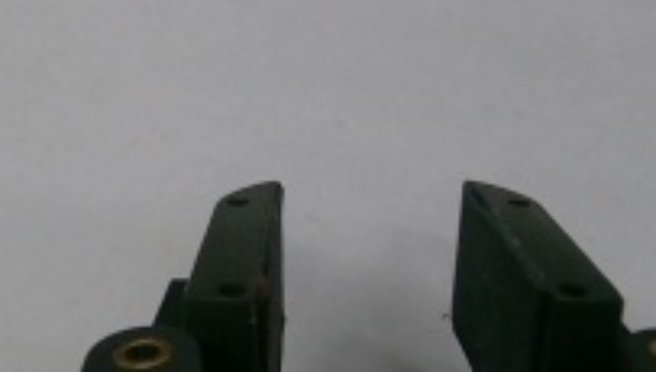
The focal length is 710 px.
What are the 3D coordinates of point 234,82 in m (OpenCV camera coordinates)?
(-0.022, -0.024, 0.164)

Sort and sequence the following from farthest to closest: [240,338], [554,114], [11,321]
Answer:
[554,114], [11,321], [240,338]

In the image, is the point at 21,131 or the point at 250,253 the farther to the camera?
the point at 21,131

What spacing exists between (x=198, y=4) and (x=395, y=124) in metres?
0.065

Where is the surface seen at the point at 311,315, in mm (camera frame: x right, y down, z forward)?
(-3, 23, 124)

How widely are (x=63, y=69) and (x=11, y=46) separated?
0.018m

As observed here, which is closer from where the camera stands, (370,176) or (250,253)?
(250,253)

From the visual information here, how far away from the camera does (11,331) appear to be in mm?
124

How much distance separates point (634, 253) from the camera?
0.430ft

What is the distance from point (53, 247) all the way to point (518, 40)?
0.115 metres

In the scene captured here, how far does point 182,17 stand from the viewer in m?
0.179

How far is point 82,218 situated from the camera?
0.140m

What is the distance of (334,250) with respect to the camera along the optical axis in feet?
0.436

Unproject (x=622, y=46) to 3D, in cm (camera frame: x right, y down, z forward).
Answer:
(6.9, -3.3, 16.8)

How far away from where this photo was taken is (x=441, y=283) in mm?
128

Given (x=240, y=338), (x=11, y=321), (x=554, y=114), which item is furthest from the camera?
(x=554, y=114)

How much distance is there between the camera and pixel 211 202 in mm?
141

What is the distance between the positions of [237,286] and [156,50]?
0.111m

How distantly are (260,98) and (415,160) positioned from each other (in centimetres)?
3.9

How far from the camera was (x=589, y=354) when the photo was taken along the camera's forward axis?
7.2 cm

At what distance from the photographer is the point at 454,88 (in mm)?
160

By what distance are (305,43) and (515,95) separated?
2.01 inches

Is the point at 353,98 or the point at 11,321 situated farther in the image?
the point at 353,98
